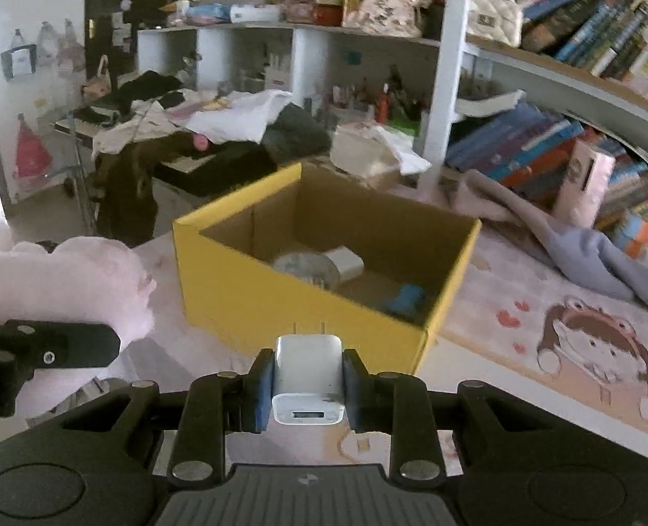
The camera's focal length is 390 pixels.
Which sits further from the lens, pixel <514, 18> or pixel <409, 192>?
1. pixel <409, 192> 2. pixel <514, 18>
1
Which sits further from the lens, pixel <400, 312> or pixel <607, 305>?
1. pixel <607, 305> 2. pixel <400, 312>
1
Which sits further from the lens, pixel <143, 369> or pixel <418, 192>?
1. pixel <143, 369> 2. pixel <418, 192>
2
Pixel <143, 369> from pixel <514, 18>, distance?
1. 30.5 inches 2. 19.3 inches
1
how far away is pixel <400, 312> from pixel <409, 192>
1. 15.7 inches 2. 33.4 inches 3. 71.1 inches
1
Distance, pixel <607, 305> to pixel <259, 203>?
1. 12.0 inches 2. 22.0 inches
2
camera to pixel <259, 203> distance pls
1. 17.3 inches 2. 34.1 inches
1
